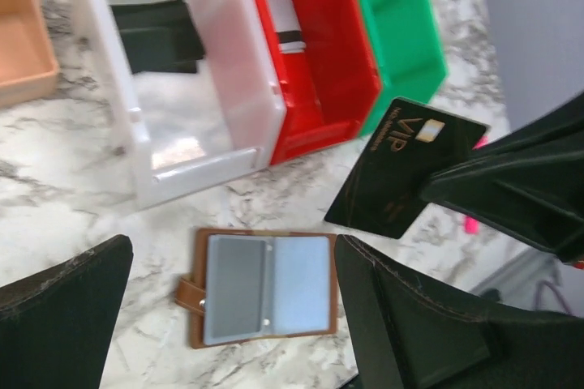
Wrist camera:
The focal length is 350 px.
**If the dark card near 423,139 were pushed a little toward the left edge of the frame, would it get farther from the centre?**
no

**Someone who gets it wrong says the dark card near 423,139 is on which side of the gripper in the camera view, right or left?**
left

